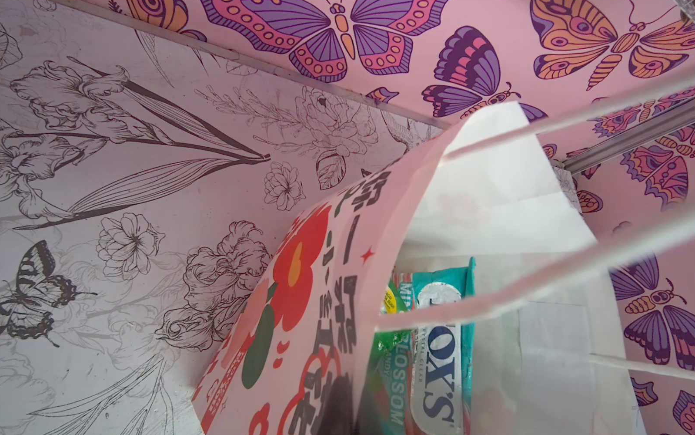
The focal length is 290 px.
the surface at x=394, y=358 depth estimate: 9 in
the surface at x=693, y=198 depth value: 24 in
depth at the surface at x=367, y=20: 17 in
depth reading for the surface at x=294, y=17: 16 in
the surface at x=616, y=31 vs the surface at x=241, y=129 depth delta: 3 in
